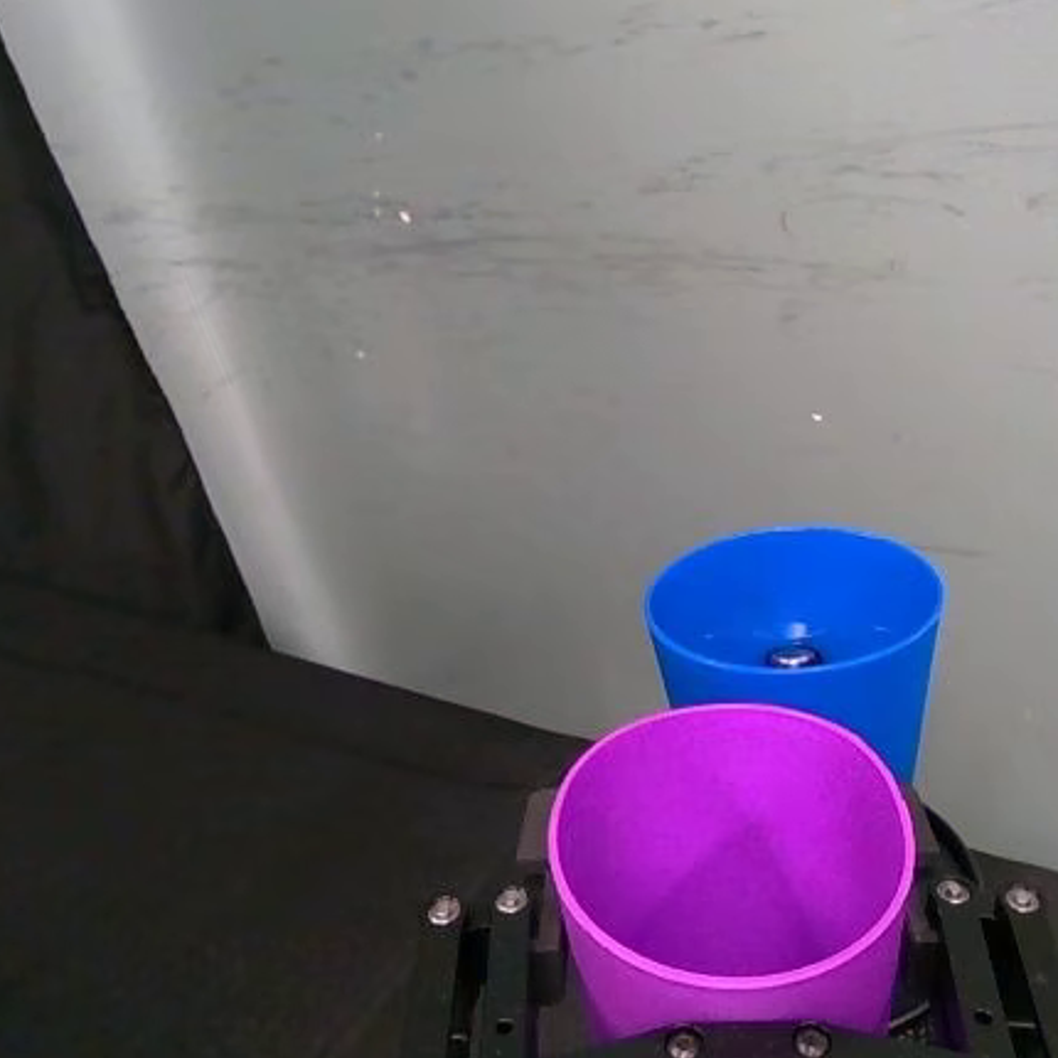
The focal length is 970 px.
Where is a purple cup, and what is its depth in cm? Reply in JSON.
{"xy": [734, 845], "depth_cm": 15.9}
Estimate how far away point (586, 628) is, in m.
0.866
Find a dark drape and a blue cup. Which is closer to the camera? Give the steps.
Dark drape: at (28, 456), depth ≈ 79.7 cm
Blue cup: at (815, 618), depth ≈ 23.2 cm
Comparison: 23.2 < 79.7
Closer: blue cup
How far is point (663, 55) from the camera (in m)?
0.590
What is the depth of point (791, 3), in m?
0.542
